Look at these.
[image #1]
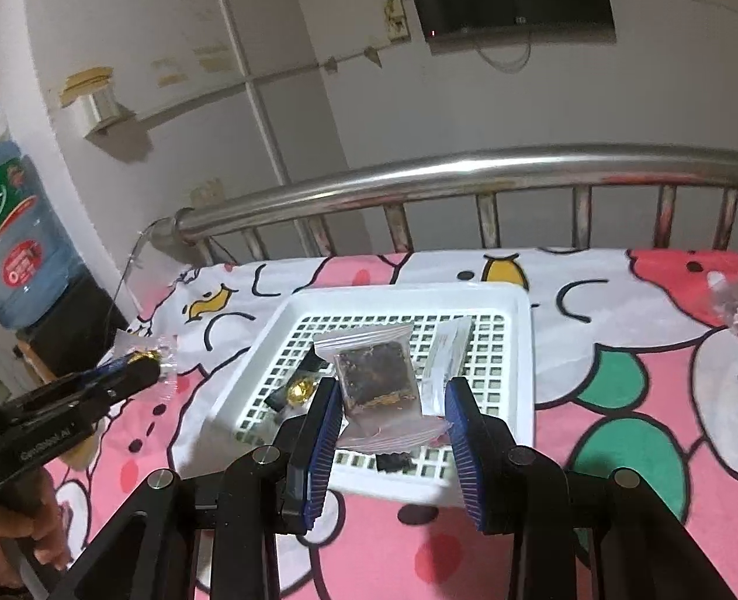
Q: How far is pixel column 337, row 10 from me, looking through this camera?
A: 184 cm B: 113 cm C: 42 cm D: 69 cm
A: B
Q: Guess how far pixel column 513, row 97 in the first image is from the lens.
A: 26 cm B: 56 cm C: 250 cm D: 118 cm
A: D
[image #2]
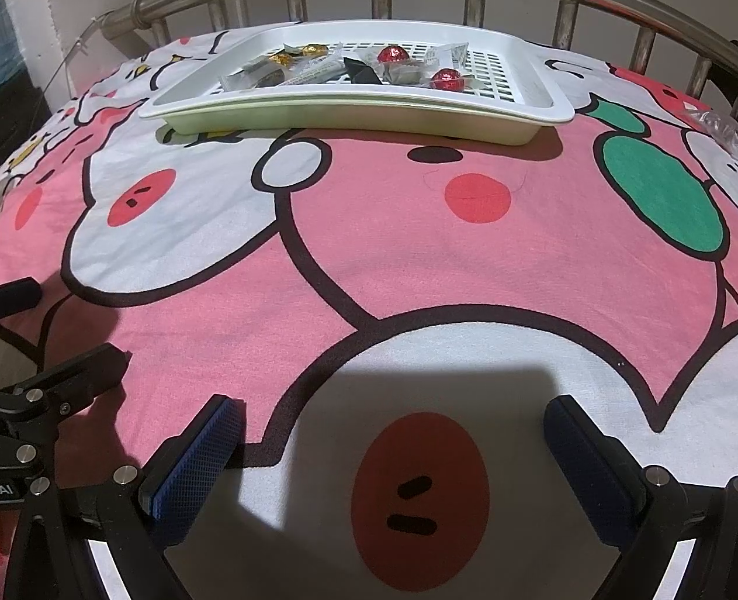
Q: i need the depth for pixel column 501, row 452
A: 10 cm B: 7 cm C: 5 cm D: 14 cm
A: A
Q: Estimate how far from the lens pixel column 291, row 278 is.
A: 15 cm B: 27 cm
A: A
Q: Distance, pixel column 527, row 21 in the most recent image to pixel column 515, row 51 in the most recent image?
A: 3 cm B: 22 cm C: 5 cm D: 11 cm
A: B
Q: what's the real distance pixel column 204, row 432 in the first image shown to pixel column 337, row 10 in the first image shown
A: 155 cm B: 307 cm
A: A
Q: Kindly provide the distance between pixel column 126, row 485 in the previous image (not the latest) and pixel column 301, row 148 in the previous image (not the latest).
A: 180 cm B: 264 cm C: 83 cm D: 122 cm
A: D
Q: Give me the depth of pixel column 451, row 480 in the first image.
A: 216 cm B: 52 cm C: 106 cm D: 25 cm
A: D
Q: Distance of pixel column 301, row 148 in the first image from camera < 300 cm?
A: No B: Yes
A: B
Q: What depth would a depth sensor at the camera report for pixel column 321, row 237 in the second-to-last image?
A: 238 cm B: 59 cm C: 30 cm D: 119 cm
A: B
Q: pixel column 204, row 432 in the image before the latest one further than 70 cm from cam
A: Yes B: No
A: B
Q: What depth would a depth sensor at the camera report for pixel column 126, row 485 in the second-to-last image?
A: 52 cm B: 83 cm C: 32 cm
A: C
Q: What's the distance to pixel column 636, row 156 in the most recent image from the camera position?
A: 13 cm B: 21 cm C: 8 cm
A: B
